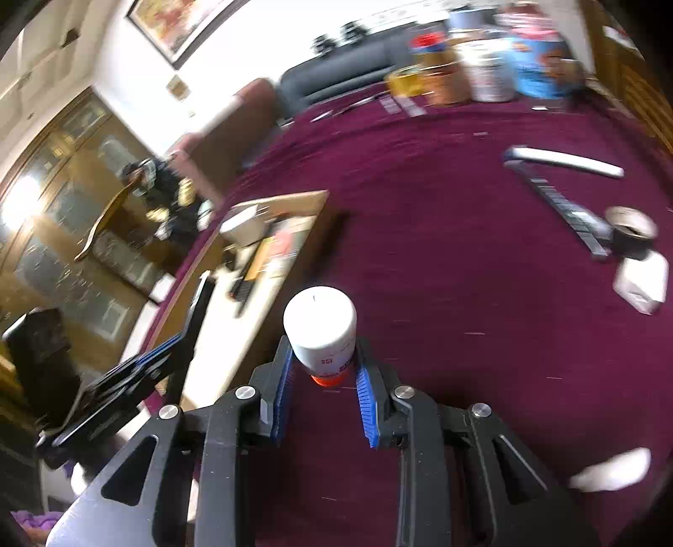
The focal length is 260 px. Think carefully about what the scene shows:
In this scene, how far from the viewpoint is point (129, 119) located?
2.136 meters

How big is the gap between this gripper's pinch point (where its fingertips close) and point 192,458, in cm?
8.5

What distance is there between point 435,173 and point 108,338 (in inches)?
129.02

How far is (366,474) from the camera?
14.5cm

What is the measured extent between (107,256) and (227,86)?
2213mm

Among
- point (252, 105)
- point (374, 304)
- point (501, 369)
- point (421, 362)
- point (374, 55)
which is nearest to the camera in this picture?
point (501, 369)

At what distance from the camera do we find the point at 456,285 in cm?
19.3

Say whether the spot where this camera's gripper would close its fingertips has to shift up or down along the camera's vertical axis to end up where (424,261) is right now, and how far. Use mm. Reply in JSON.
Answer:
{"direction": "up", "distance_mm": 50}

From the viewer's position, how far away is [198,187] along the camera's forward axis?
4.468 feet

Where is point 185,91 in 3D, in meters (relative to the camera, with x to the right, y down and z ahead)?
(-1.289, -1.738, 1.720)

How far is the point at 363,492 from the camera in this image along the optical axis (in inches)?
5.41

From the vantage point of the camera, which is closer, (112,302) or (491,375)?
(491,375)

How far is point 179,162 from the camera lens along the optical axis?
1.189 meters

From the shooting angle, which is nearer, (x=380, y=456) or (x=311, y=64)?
(x=380, y=456)

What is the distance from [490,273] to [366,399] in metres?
0.165

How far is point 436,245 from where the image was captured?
224mm

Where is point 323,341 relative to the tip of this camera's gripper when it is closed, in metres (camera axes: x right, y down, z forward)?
(-0.001, -0.015, -0.043)

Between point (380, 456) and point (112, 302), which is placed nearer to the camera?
point (380, 456)

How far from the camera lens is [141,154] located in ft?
7.826

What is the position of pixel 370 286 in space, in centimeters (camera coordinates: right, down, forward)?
(4.4, 0.9, 23.8)

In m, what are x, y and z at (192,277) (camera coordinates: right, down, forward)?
(-0.207, 0.001, 0.375)

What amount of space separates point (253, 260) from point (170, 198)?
176.7 cm

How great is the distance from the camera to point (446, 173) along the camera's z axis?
26.6 cm

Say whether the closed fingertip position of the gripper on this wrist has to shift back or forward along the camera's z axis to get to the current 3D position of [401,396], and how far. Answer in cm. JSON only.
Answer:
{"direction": "back", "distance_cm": 5.5}

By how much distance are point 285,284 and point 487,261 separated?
190 millimetres

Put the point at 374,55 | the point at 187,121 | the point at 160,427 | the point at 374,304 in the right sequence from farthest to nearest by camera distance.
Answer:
the point at 187,121 → the point at 374,55 → the point at 374,304 → the point at 160,427

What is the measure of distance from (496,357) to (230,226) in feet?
1.175
